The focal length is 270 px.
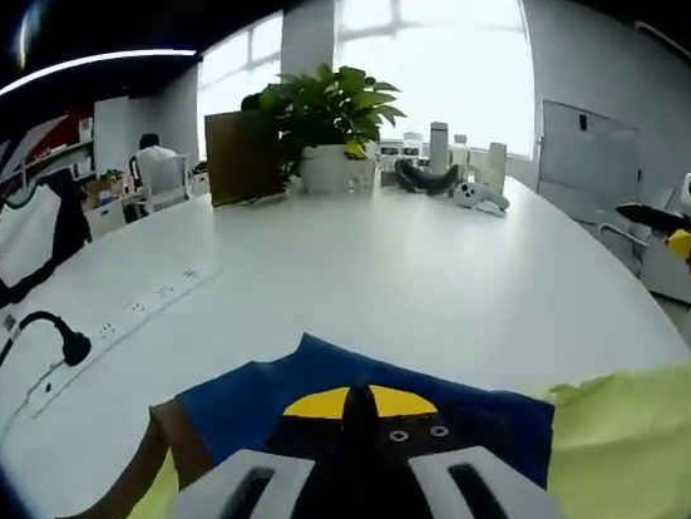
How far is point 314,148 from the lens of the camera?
0.620m

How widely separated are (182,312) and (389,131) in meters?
2.277

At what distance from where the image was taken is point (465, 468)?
44 millimetres

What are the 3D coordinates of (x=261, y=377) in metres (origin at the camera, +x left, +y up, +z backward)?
(0.049, -0.066, -0.133)

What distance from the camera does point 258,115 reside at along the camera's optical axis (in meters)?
0.592

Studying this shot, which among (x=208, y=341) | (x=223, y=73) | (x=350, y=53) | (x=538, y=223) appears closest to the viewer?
(x=208, y=341)

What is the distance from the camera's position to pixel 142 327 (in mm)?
184

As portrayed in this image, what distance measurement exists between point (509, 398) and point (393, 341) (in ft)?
0.295

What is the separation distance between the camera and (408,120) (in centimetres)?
199.2

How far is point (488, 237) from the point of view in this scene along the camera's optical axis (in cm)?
36.0

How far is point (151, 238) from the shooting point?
0.431 m

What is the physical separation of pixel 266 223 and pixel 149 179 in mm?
2127

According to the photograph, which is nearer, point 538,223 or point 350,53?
point 538,223

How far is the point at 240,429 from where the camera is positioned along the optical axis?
10.3 centimetres

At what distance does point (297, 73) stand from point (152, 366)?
111.60 inches

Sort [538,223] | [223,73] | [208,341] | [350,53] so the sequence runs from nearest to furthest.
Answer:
[208,341] < [538,223] < [350,53] < [223,73]

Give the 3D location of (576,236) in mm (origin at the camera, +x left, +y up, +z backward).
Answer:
(-471, 55, -385)

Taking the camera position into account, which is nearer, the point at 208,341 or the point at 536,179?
the point at 208,341

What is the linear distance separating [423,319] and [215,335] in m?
0.165

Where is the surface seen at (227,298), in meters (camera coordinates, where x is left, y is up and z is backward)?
(0.112, -0.036, -0.230)

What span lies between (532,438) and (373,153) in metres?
0.686

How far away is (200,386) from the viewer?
12.0 cm
